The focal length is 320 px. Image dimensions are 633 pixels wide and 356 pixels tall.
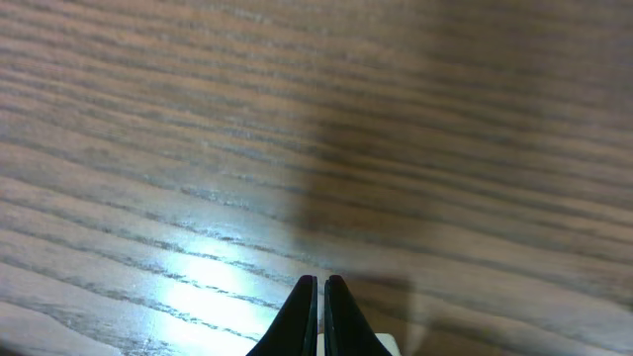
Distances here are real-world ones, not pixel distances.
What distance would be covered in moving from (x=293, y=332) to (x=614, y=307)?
0.131 m

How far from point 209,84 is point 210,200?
0.042 metres

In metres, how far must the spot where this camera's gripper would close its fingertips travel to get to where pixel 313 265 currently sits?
0.025

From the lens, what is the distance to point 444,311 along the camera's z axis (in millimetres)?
121

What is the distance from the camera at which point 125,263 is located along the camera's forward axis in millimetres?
121

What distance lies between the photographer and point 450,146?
115mm

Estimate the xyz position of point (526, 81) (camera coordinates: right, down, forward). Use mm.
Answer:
(73, -34, 113)

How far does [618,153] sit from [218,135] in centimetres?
14.5

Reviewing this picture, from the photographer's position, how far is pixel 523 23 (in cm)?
11.1

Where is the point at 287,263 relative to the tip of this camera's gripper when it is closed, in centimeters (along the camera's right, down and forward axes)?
(-1.1, -0.2, 2.5)

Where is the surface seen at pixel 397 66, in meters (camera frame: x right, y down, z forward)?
(0.027, -0.039, 0.113)

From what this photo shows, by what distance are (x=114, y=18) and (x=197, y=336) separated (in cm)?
12.1

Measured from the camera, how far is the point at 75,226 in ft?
0.393

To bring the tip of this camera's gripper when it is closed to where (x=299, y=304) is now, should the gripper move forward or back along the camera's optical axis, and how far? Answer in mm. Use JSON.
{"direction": "back", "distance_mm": 22}

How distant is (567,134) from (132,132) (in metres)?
0.157

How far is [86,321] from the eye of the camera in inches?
4.84

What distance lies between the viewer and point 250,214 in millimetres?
118

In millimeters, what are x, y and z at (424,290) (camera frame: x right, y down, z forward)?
(40, 42, 120)

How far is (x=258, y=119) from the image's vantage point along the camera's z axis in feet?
0.378

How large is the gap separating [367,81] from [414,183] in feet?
0.132

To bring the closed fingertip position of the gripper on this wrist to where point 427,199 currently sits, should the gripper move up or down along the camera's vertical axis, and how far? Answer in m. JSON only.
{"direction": "up", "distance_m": 0.026}

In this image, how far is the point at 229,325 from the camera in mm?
122
